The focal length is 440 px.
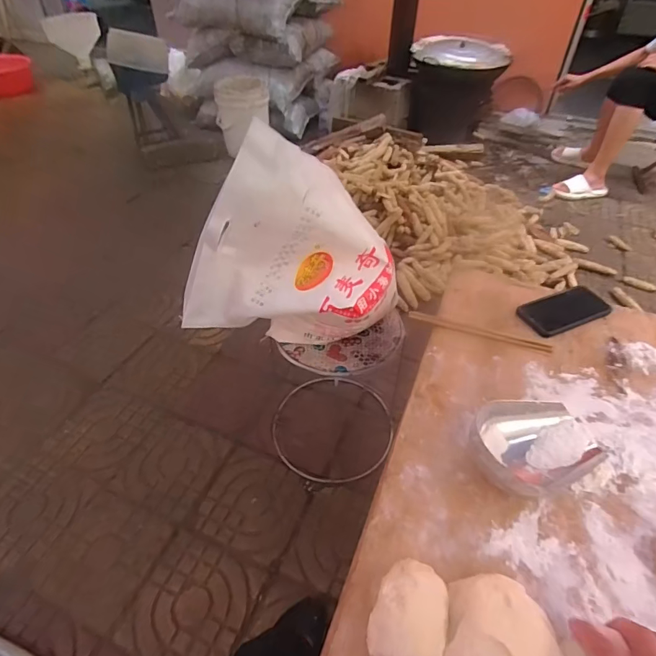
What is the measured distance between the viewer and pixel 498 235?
1.903 meters

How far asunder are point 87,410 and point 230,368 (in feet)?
1.409

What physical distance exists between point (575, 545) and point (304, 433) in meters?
0.830

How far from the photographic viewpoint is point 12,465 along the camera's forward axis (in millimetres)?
1187

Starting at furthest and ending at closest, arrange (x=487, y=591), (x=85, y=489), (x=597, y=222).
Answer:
(x=597, y=222), (x=85, y=489), (x=487, y=591)

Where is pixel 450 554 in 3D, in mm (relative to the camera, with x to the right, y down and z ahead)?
(137, 254, 490)

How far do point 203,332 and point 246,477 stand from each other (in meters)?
0.583

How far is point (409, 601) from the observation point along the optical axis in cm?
41.9

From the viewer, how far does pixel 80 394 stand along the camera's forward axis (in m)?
1.324

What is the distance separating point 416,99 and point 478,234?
1.194 meters

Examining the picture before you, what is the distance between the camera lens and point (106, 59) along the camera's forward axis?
2.190 metres

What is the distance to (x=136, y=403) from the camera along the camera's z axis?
130.5cm

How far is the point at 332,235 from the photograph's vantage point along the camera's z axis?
0.781m

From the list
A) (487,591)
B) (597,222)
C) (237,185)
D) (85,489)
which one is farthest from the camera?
(597,222)

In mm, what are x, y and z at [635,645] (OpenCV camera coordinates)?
(266, 274, 377)

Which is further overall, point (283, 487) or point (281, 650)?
point (283, 487)

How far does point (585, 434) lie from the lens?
0.606m

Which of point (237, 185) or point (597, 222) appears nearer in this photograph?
point (237, 185)

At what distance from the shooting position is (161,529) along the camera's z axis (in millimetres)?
1063

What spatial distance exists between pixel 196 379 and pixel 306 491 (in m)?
0.519

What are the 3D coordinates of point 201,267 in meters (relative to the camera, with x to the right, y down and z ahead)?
(-0.222, -0.106, 0.766)

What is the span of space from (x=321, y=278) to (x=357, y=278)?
6.7cm

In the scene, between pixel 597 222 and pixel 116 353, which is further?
pixel 597 222
